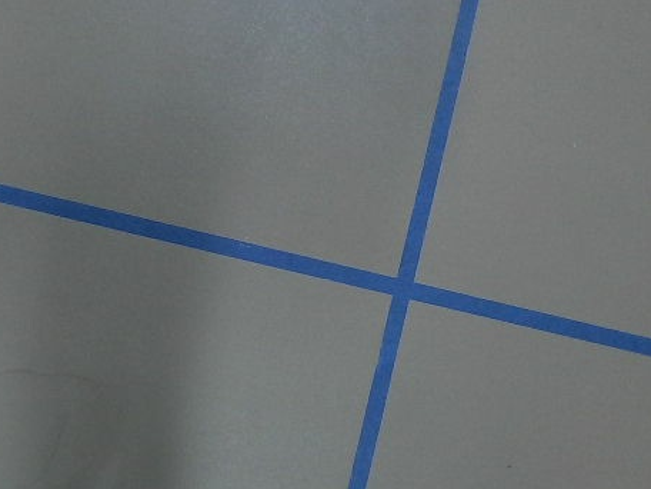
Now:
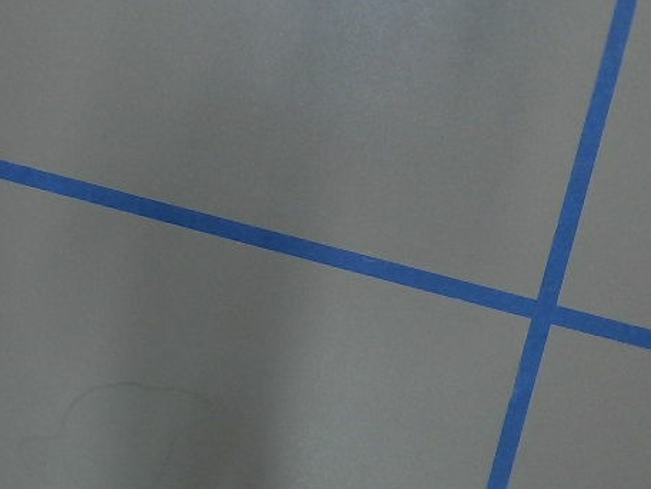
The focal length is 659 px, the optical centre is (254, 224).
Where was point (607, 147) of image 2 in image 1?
[455, 140]
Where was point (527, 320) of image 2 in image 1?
[389, 297]
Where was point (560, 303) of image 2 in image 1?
[417, 280]
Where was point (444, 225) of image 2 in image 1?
[313, 212]
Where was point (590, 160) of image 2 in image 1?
[440, 151]
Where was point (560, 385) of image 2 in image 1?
[419, 354]
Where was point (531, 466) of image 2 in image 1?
[396, 430]
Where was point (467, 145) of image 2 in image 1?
[332, 138]
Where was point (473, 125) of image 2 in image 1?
[337, 120]
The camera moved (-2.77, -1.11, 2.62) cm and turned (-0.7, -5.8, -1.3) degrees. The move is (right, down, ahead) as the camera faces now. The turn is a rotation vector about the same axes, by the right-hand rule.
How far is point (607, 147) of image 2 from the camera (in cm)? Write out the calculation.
Match in image 1: (455, 140)
Lens distortion: small
Corrected for the turn = (455, 140) rotated by (0.7, 5.8, 1.3) degrees = (533, 134)
Disparity in x = 533 − 607 = -74 px
Pixels from centre = 533 − 254 = 279 px
Depth = (focal length × move right − pixels from centre × move ahead) / disparity = (659 × (-2.77) − 279 × 2.62) / (-74) = (-1825.43 − 730.98) / (-74) = -2556.41 / (-74) = 34.5 cm
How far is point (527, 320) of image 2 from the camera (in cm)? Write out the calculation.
Match in image 1: (389, 297)
Lens distortion: small
Corrected for the turn = (389, 297) rotated by (0.7, 5.8, 1.3) degrees = (458, 295)
Disparity in x = 458 − 527 = -69 px
Pixels from centre = 458 − 254 = 204 px
Depth = (focal length × move right − pixels from centre × move ahead) / disparity = (659 × (-2.77) − 204 × 2.62) / (-69) = (-1825.43 − 534.48) / (-69) = -2359.91 / (-69) = 34.2 cm
